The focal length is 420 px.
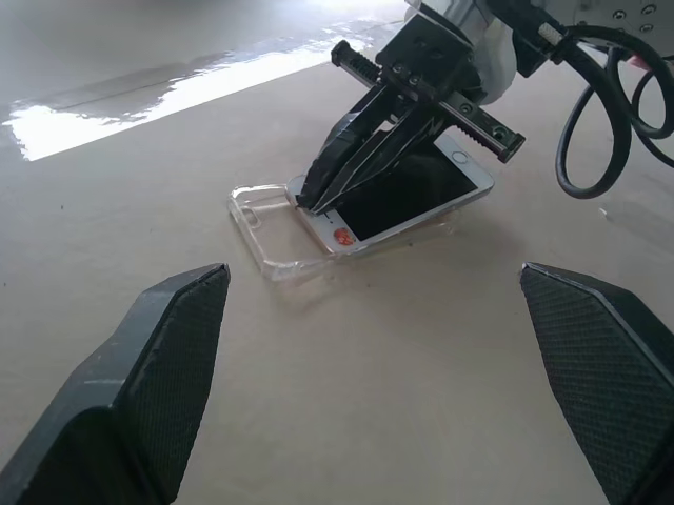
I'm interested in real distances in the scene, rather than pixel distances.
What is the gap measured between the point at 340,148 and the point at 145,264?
0.11 meters

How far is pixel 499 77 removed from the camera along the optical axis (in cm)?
21.9

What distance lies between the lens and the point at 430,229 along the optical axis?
232 millimetres

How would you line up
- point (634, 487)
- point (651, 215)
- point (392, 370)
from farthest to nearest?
1. point (651, 215)
2. point (392, 370)
3. point (634, 487)

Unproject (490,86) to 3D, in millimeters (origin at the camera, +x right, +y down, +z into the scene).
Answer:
(83, -90, 224)

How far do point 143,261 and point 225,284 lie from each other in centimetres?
10.4

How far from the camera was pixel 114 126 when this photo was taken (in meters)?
0.25

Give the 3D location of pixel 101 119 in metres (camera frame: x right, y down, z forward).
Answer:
(-0.142, -0.081, 0.249)

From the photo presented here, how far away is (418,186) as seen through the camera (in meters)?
0.23

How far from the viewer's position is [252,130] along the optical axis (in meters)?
0.27

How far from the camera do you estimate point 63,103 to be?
0.25m

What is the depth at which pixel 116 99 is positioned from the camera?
0.26m

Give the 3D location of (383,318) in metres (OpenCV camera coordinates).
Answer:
(0.021, 0.029, 0.188)

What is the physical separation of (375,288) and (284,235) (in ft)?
0.17

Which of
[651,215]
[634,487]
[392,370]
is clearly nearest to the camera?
[634,487]

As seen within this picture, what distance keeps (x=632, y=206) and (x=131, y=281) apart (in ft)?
1.05

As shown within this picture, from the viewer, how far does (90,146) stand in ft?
0.75

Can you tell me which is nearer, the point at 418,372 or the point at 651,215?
the point at 418,372

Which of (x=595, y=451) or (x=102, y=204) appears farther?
(x=102, y=204)

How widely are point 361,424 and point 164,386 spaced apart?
10.2 centimetres

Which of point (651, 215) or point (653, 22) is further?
point (651, 215)

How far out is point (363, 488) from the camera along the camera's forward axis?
136 mm

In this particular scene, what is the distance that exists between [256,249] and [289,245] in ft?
0.05
